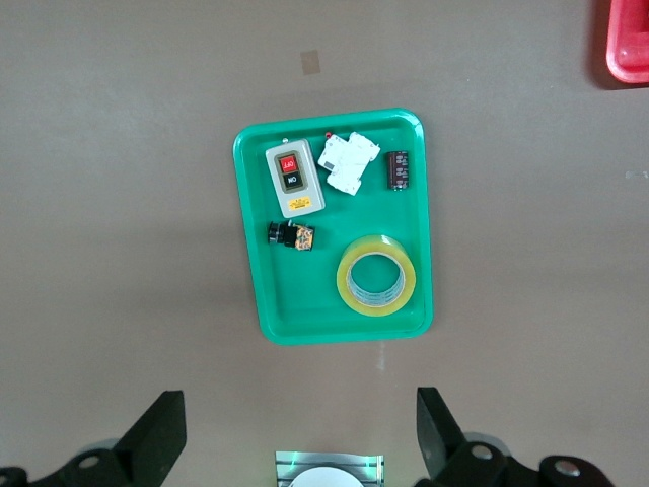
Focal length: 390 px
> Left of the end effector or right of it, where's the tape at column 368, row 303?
Right.
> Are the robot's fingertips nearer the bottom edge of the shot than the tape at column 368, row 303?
Yes.
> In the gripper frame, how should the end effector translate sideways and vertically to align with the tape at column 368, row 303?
6.9 cm right / 5.4 cm down.
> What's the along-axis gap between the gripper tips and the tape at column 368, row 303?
40.0 cm.
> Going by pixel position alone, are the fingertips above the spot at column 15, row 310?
No.
